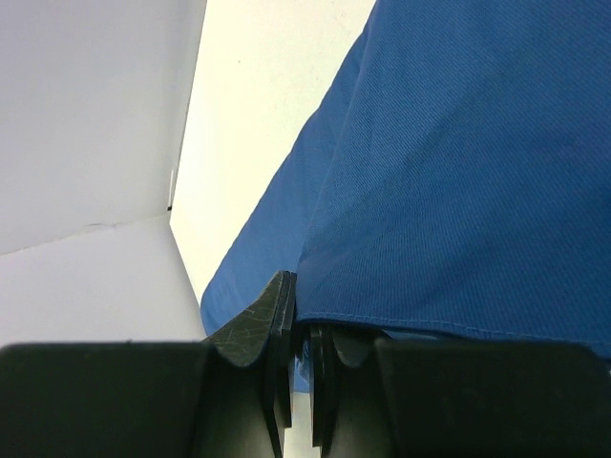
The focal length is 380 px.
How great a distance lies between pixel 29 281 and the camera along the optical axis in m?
0.827

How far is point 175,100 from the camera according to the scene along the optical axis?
1.982 ft

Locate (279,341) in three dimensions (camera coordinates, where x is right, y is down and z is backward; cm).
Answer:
(-0.5, 2.4, -8.0)

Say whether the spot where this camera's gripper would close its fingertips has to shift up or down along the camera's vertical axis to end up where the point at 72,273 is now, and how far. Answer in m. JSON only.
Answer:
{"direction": "down", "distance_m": 0.087}

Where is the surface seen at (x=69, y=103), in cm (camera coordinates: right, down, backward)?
(-33.1, -17.6, -52.5)

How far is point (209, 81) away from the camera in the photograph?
1.487 feet

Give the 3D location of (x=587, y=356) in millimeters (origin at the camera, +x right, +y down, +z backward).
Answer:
(25, 11, -33)

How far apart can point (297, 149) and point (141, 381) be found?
0.242 m

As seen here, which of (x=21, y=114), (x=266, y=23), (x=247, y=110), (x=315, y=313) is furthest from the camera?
(x=21, y=114)

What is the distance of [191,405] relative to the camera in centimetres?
3.0

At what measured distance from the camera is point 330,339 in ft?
0.261

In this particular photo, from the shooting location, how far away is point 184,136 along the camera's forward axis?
620 millimetres

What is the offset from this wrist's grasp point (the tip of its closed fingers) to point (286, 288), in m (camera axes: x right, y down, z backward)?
(-0.002, 0.000, 0.032)

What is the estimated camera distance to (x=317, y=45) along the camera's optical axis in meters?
0.251

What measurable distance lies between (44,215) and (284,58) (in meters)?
0.713

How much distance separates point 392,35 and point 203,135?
1.362ft

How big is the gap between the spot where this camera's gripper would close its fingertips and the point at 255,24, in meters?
0.259

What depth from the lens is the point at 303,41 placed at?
26.5 cm

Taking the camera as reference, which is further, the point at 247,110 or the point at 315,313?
the point at 247,110

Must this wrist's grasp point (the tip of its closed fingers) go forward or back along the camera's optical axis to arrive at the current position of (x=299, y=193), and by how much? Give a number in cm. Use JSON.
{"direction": "forward", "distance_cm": 11.9}

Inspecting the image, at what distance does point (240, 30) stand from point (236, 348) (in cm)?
34.7

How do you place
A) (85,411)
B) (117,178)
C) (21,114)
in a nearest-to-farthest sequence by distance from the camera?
(85,411) < (21,114) < (117,178)

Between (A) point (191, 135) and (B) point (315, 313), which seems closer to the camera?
(B) point (315, 313)

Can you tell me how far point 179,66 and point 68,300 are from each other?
613 millimetres

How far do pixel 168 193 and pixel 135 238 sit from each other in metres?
0.154

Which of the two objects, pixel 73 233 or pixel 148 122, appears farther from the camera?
pixel 73 233

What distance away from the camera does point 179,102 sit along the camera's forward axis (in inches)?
23.85
